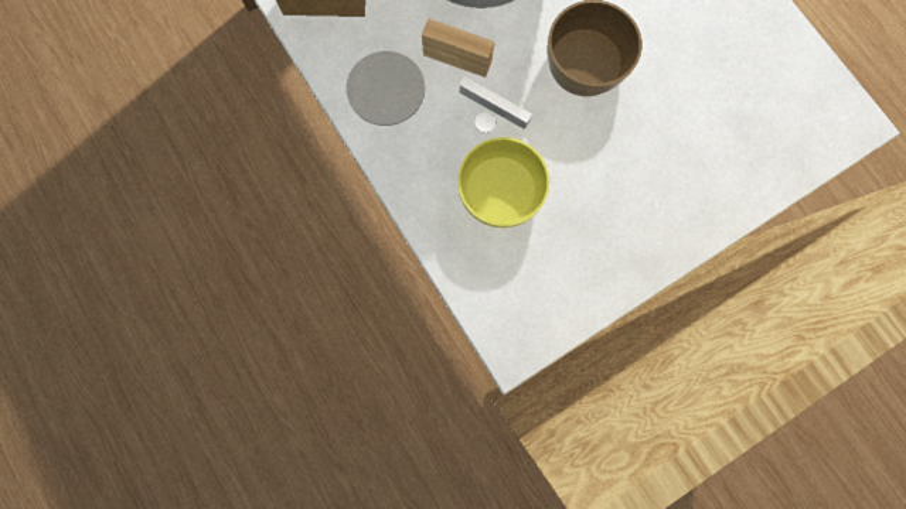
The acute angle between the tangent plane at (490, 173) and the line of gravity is 90 degrees.
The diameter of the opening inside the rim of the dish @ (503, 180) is 90 millimetres.
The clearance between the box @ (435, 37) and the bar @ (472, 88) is 17 millimetres.
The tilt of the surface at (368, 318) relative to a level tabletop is 0 degrees.
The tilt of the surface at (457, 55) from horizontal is 89 degrees.
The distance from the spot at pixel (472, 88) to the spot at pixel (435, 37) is 66 millimetres.
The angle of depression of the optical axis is 80 degrees.
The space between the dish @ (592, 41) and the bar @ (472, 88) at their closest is 48 millimetres.
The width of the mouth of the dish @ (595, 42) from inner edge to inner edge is 94 millimetres.
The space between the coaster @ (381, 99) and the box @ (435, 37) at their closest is 14 millimetres.
